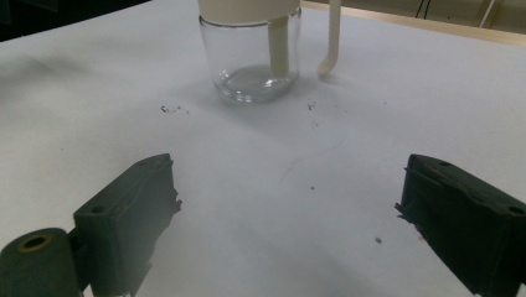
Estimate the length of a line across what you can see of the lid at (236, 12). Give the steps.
True size ≈ 6.7 cm
Opposite edges: (200, 12), (289, 12)
Size in pixels = 289 − 200 = 89 px
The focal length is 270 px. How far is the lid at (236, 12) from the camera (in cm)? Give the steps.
Depth = focal length × true size / size in pixels = 270 × 6.7 / 89 = 20.3 cm
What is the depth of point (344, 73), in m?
0.27
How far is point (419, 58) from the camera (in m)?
0.28
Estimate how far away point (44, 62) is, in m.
0.34
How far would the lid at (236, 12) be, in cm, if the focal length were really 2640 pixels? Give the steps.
Depth = focal length × true size / size in pixels = 2640 × 6.7 / 89 = 198.7 cm
